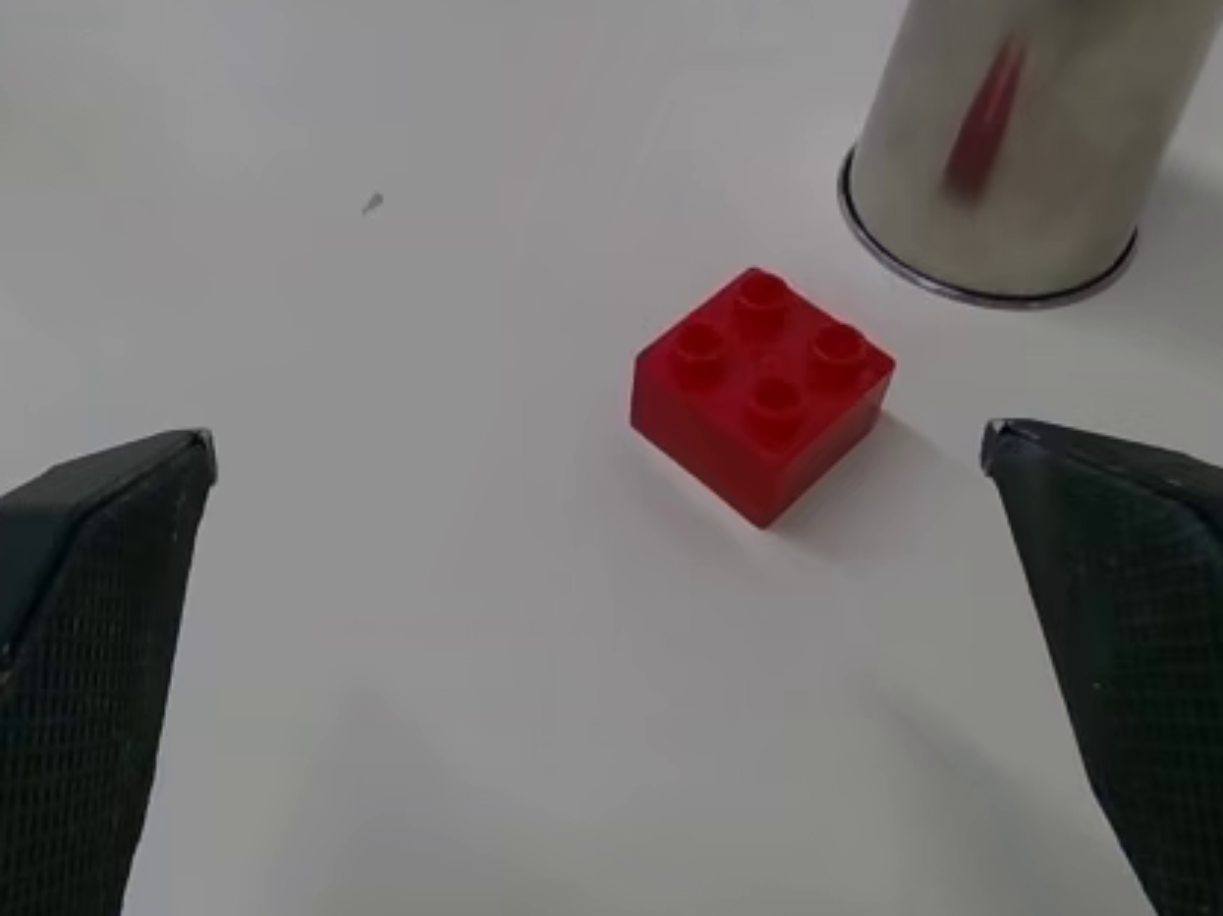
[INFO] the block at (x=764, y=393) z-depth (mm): 190
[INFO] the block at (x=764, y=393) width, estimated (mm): 36
